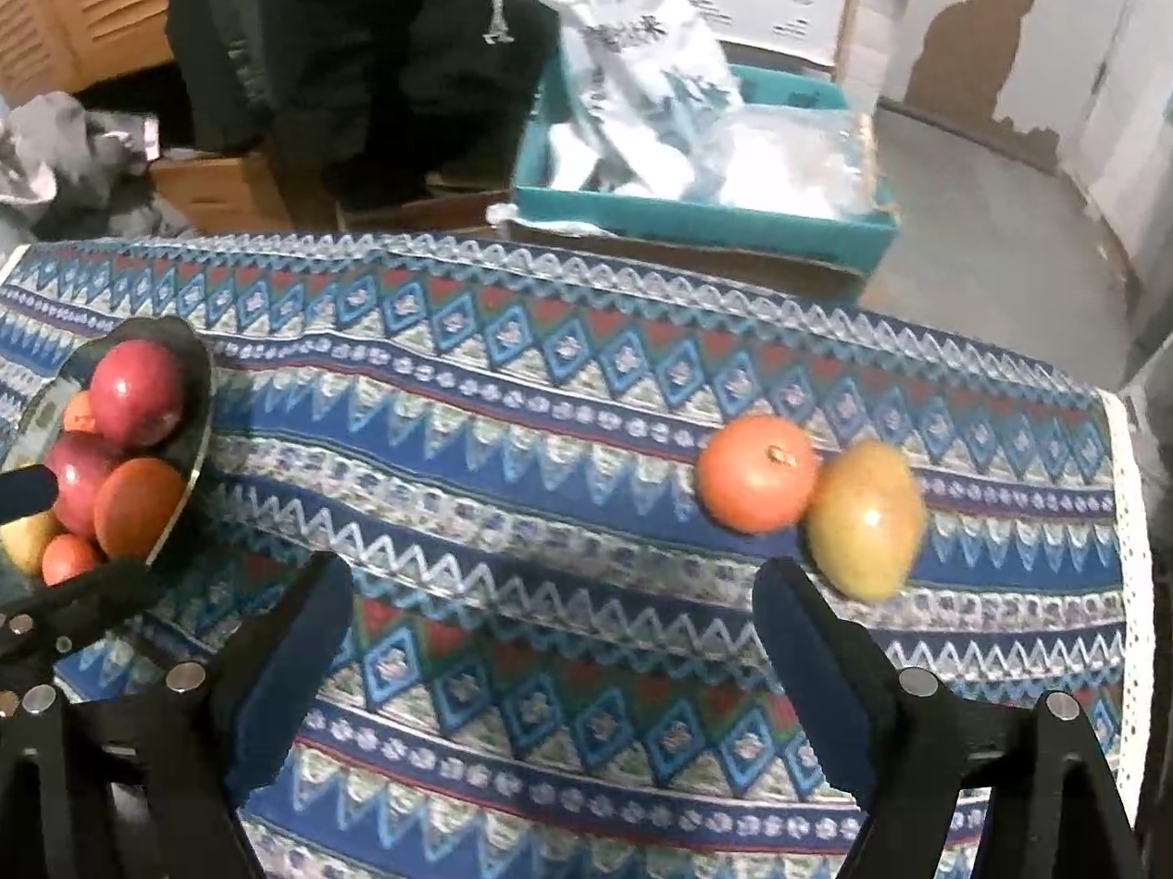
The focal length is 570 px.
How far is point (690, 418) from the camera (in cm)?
32.9
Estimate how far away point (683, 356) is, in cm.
34.0
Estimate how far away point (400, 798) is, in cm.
21.6
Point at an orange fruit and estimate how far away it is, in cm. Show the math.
Pixel: (758, 466)
Edges: (756, 415), (756, 533)
Size in pixels = 533 - 415 = 118 px
Actual size: about 5.9 cm
Depth = focal length * actual size / size in pixels = 570 * 5.9 / 118 = 28.5 cm
